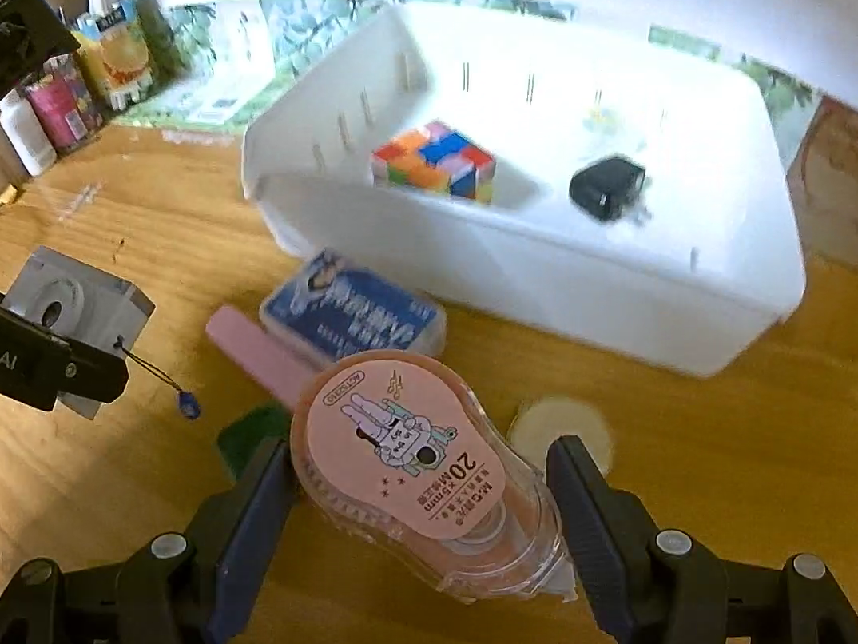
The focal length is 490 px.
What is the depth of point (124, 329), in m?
0.165
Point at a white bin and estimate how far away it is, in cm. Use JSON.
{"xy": [576, 281], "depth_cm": 22.5}
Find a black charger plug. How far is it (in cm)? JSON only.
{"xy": [608, 189], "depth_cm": 30.9}
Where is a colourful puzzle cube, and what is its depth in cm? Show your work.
Pixel: (436, 161)
Endpoints: (379, 147), (494, 169)
Size in pixels = √((494 − 379)² + (169 − 147)²) = 117 px
Real size ≈ 7.2 cm
Distance from the camera = focal length × real size ÷ size in pixels = 490 × 7.2 ÷ 117 = 30.2 cm
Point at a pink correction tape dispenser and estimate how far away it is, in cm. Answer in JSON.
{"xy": [416, 465], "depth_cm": 10.1}
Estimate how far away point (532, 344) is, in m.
0.272
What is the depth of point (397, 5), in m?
0.365
